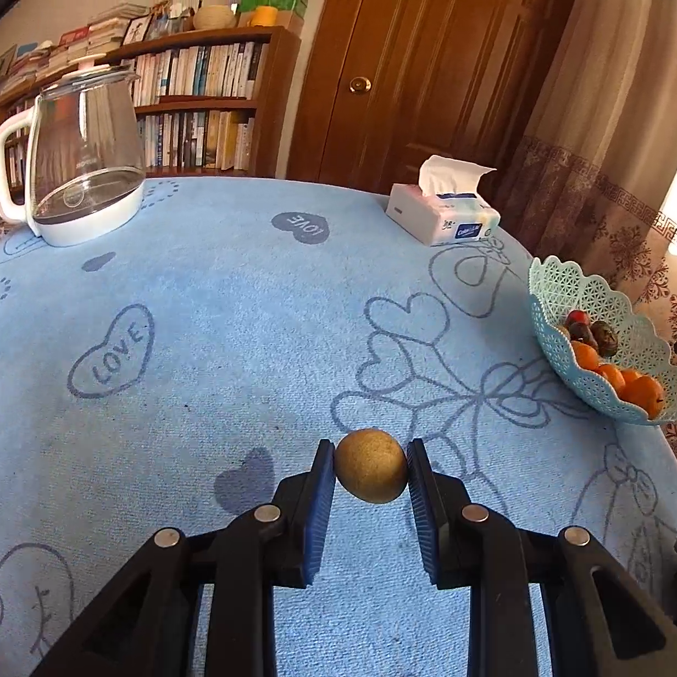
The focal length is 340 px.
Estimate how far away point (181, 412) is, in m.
0.164
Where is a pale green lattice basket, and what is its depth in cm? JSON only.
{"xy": [594, 297], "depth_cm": 33.4}
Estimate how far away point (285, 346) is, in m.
0.216
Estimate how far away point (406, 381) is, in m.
0.221
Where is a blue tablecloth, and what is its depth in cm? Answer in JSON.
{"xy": [209, 341], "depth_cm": 20.1}
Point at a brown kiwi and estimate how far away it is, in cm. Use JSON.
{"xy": [371, 465], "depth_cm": 10.5}
